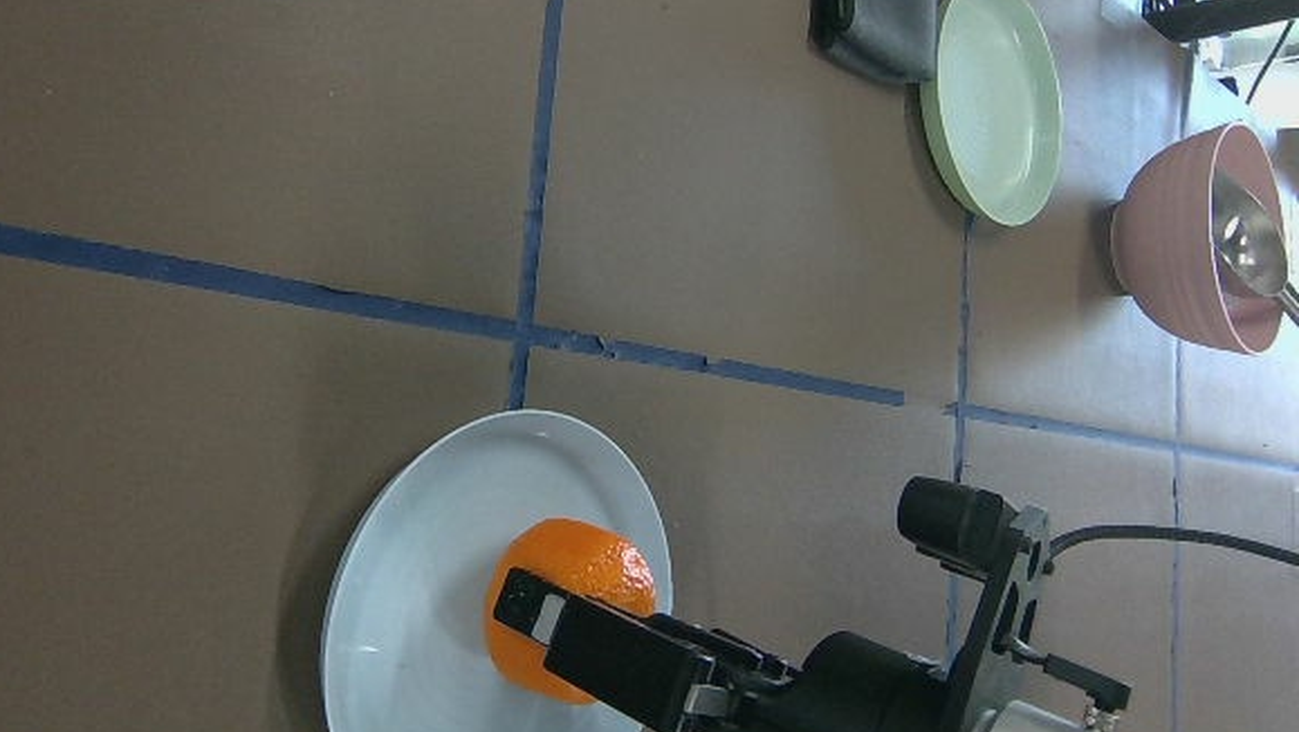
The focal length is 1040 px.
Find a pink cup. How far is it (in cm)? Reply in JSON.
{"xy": [1161, 248], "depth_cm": 87.1}
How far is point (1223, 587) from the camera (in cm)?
106.5
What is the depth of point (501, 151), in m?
0.488
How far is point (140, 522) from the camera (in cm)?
37.3
